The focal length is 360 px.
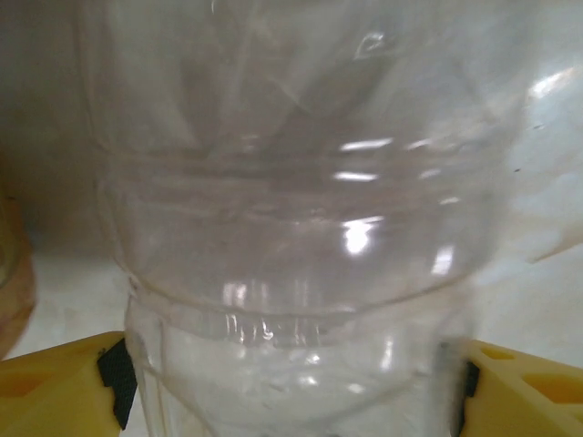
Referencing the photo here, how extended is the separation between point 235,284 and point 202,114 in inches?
2.14

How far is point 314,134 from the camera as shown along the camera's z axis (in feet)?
0.31

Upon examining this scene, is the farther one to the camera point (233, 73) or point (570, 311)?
point (570, 311)

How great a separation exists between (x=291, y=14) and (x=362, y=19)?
1.6 centimetres

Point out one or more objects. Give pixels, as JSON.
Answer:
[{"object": "clear bottle", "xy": [291, 237]}]

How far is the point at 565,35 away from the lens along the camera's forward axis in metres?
0.08

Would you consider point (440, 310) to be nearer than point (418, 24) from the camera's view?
No

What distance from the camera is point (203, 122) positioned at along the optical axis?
0.09 metres

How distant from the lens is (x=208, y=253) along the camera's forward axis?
112mm

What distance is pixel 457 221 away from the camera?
107mm

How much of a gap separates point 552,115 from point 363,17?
0.06m

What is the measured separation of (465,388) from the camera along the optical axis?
0.08m

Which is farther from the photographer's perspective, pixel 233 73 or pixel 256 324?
pixel 256 324

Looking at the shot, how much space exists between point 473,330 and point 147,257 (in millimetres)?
117

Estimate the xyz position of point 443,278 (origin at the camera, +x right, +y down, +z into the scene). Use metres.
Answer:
(0.052, 0.019, 0.118)

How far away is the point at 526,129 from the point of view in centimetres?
9.3

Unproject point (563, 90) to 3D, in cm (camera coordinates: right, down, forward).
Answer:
(6.9, -3.3, 8.8)

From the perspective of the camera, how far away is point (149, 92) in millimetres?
88
